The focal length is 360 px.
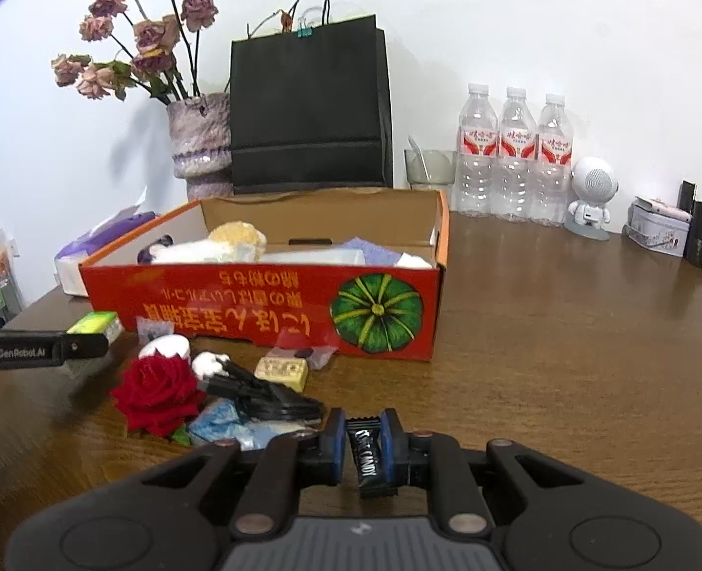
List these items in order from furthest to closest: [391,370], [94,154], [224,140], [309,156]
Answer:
[94,154] > [224,140] > [309,156] > [391,370]

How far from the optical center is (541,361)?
0.23 meters

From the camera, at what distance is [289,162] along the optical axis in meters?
0.55

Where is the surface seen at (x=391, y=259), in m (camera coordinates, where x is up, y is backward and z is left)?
(0.027, -0.382, -0.042)

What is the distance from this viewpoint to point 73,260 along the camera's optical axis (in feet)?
1.20

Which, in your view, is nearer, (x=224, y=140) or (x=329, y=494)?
(x=329, y=494)

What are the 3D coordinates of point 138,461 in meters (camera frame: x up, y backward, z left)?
(-0.098, -0.168, 0.126)

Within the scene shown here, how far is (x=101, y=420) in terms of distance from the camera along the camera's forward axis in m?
0.20

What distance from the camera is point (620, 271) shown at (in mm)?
381

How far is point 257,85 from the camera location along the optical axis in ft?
1.68

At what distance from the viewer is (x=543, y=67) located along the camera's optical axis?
1.543ft

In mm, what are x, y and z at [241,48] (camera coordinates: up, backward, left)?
(400, -491, 182)

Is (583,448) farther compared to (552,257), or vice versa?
(552,257)

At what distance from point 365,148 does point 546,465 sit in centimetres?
50.5

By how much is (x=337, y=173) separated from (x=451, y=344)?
14.37 inches

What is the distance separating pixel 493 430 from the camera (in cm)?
18.2

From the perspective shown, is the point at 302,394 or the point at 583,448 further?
the point at 302,394

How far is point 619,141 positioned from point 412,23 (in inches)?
16.23

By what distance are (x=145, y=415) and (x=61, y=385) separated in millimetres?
141

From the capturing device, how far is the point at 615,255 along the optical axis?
17.10 inches

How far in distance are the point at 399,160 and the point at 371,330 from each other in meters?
0.46

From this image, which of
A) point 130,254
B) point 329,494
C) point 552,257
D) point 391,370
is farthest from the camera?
point 552,257

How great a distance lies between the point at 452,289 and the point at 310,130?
1.130ft
